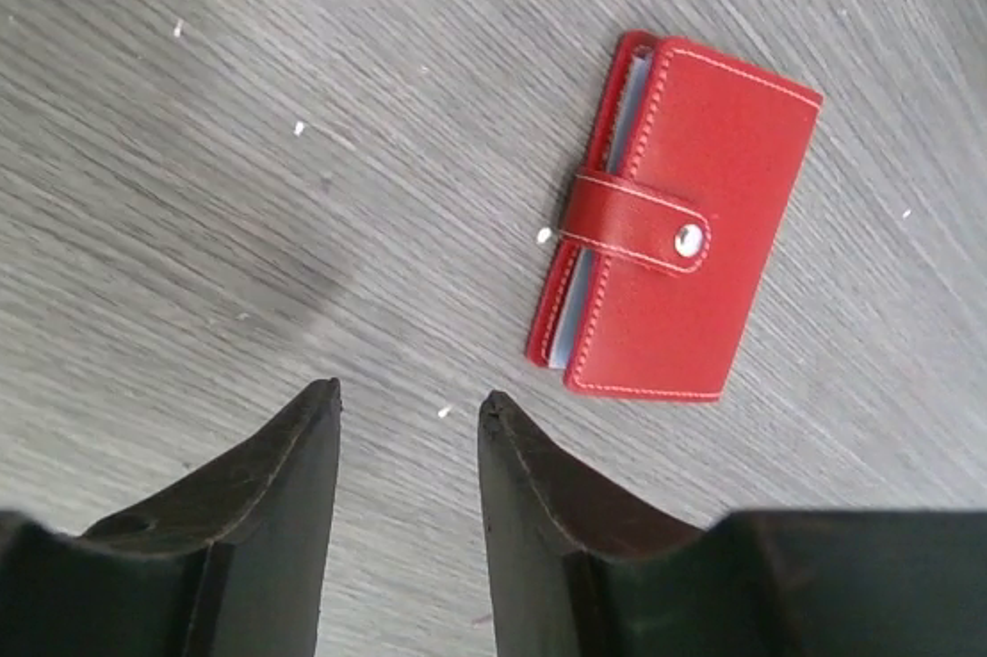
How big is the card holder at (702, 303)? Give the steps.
Physical span ≈ 10.4 cm
Opposite edges: (612, 396), (726, 55)
Span in the image = sqrt((726 - 612)^2 + (396 - 55)^2) = 360 px
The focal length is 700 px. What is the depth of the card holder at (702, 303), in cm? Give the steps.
Depth = focal length * physical span / span in the image = 700 * 10.4 / 360 = 20.2 cm
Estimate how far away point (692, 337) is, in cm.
22.2
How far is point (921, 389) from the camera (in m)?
0.317
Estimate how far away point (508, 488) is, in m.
0.100
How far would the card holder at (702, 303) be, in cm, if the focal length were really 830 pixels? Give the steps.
Depth = focal length * physical span / span in the image = 830 * 10.4 / 360 = 24.0 cm
